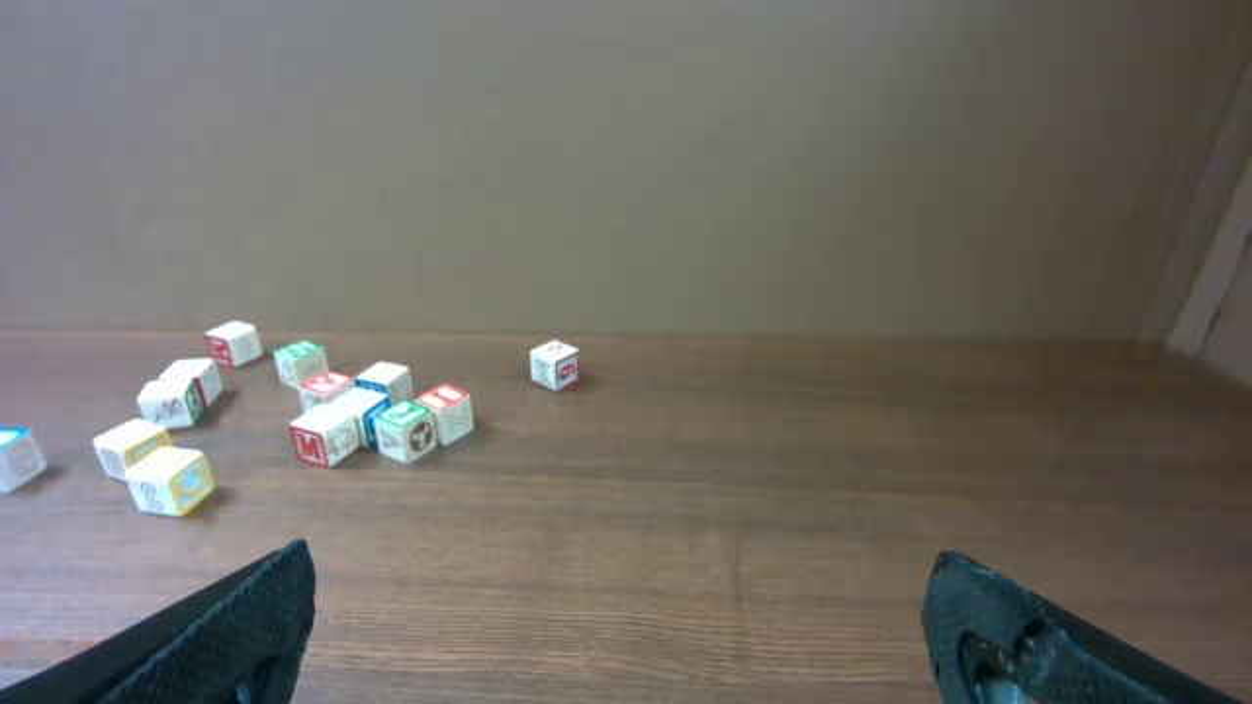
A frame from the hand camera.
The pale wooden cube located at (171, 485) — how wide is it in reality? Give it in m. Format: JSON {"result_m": 0.047}
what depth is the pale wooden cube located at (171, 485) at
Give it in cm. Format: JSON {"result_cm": 37.6}
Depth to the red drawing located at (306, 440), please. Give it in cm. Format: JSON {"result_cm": 42.8}
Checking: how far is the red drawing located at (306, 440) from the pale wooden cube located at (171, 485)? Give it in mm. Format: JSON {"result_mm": 79}
